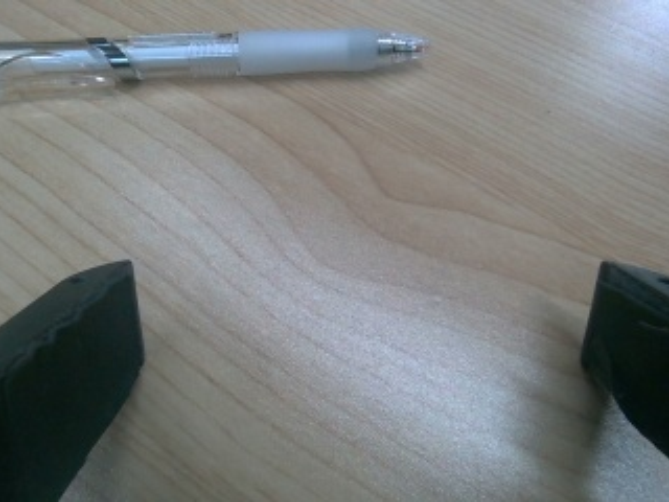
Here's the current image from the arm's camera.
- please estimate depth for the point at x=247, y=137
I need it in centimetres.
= 12.2
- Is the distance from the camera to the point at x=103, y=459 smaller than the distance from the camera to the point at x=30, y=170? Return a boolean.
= true
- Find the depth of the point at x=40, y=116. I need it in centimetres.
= 12.4
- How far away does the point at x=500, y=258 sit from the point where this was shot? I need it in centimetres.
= 10.8
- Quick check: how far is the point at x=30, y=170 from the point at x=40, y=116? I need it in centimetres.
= 1.9
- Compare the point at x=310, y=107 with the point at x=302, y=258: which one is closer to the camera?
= point at x=302, y=258
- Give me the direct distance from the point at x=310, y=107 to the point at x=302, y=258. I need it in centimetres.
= 4.7
